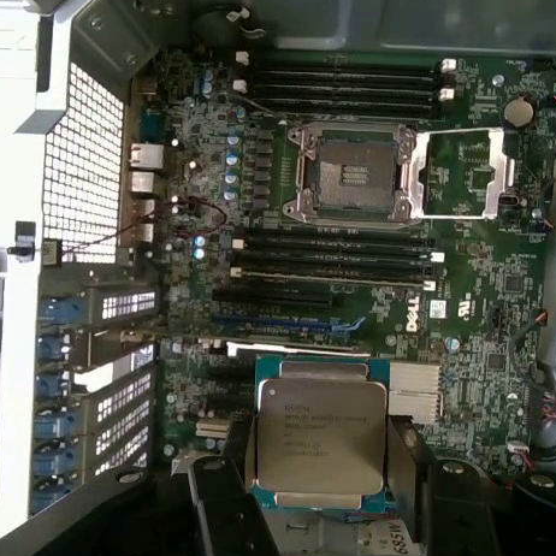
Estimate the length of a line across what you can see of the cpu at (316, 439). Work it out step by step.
True span ≈ 5.0 cm
Edge pixels: (314, 507), (320, 359)
Span in the image = √((320 - 314)² + (507 - 359)²) = 148 px
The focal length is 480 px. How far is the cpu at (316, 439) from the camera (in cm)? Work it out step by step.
Distance from the camera = focal length · true span / span in the image = 480 · 5.0 / 148 = 16.2 cm
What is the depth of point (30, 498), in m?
0.231
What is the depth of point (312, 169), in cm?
35.4
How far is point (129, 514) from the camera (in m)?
0.096
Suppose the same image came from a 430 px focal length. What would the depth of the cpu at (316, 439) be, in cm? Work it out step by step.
Distance from the camera = focal length · true span / span in the image = 430 · 5.0 / 148 = 14.5 cm
